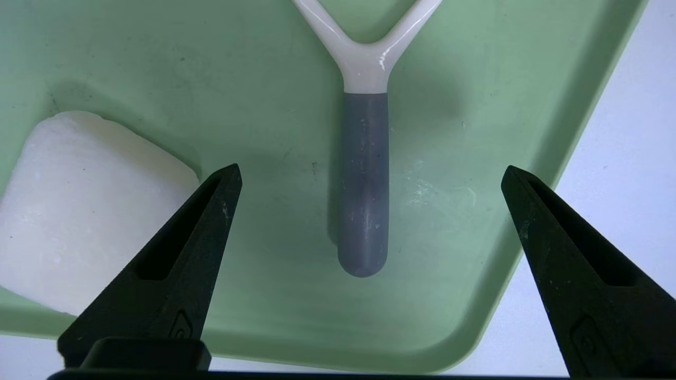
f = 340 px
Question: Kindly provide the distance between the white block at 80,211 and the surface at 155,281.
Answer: 9 cm

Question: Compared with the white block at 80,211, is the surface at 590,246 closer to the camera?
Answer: Yep

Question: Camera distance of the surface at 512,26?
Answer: 14 cm

